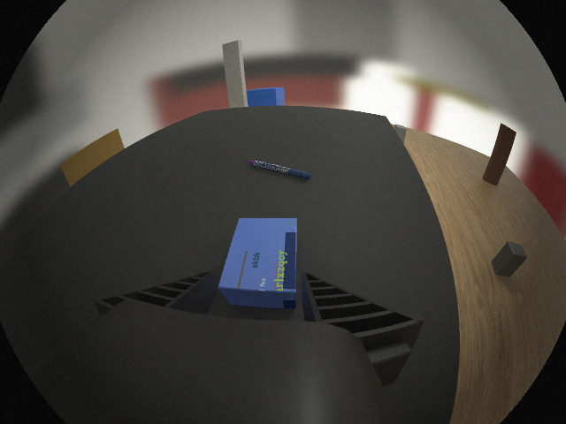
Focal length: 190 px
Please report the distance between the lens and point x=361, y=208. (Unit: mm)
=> 230 mm
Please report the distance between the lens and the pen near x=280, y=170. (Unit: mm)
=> 303 mm
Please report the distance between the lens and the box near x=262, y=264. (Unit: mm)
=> 136 mm
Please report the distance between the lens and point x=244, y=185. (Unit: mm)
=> 284 mm
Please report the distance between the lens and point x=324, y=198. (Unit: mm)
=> 249 mm
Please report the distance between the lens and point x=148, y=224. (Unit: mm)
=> 225 mm
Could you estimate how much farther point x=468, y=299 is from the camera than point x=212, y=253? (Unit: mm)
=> 427 mm
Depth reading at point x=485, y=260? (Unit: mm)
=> 754 mm
